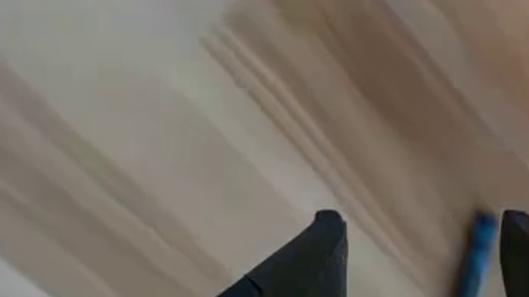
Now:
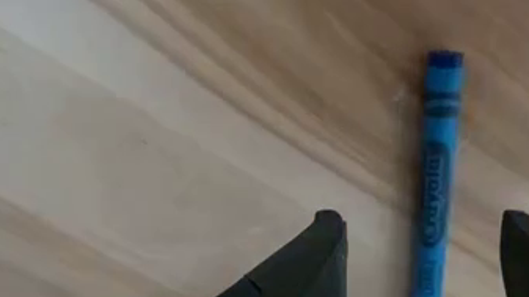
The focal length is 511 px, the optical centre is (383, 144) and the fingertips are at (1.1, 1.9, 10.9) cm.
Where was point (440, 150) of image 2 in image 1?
[474, 270]
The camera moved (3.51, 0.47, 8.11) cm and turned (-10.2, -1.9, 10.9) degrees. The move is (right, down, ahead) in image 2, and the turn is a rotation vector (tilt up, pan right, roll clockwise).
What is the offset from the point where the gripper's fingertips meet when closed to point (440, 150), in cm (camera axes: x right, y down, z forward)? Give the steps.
Match in image 1: (474, 270)
Lens distortion: small
Without the rotation = (474, 270) rotated by (10.2, 1.9, -10.9) degrees = (502, 157)
Parallax in x = 502 − 440 = 62 px
Pixels from centre = 502 − 383 = 119 px
Depth = (focal length × move right − pixels from centre × move ahead) / parallax = (511 × 3.51 − 119 × 8.11) / 62 = (1793.61 − 965.09) / 62 = 828.52 / 62 = 13.4 cm
Right of the camera = (x − centre x) × depth / focal length = (440 − 383) × 13.4 / 511 = 1.5 cm
Down from the camera = (y − centre y) × depth / focal length = (150 − 144) × 13.4 / 511 = 0.2 cm
From the fingertips = (right, down, depth) − fingertips = (1.5, 0.2, 13.4) − (1.1, 1.9, 10.9) = (0.4, -1.7, 2.5) cm
Would the fingertips close on that exact spot? no
